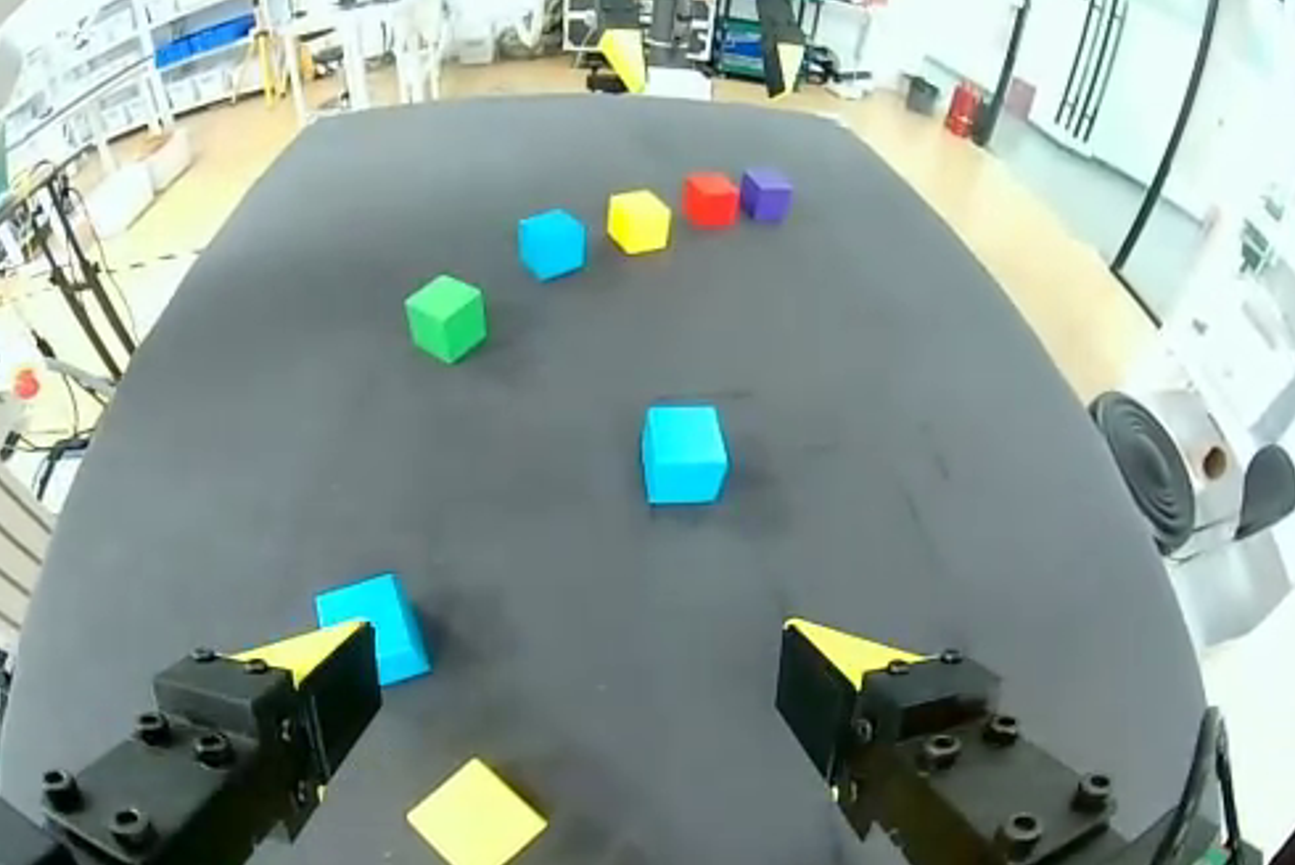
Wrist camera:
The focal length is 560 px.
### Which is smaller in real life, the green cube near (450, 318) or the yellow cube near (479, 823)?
the yellow cube

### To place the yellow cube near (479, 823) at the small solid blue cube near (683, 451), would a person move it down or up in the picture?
up

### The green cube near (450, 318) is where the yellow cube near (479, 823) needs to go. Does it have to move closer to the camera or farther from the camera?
farther

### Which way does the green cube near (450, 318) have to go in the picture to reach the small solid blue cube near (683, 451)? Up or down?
down

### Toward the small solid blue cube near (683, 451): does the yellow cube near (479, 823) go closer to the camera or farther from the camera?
farther

